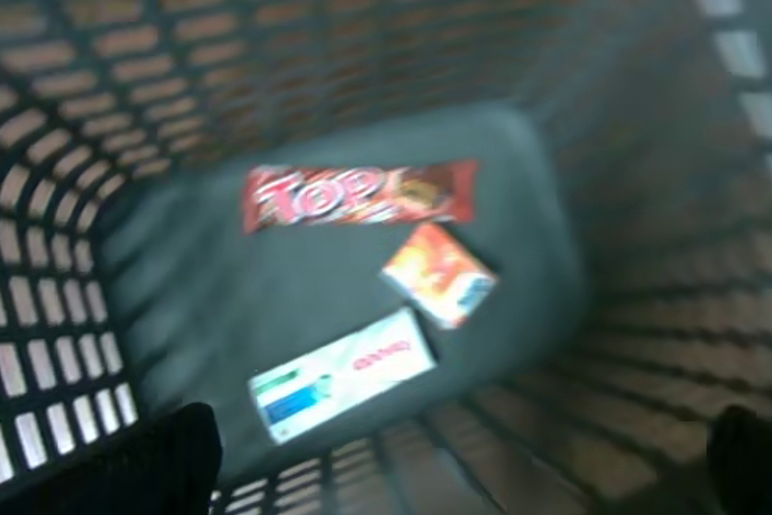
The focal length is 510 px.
The way the small orange packet at pixel (x=437, y=277) must go, vertically in the frame, to land at the red bar is up.
Given the location of the red bar at pixel (x=361, y=195), the move that brings the white-and-blue packet at pixel (x=340, y=380) there in camera terms is 1.0 cm to the right, 13.8 cm up and 2.4 cm forward.
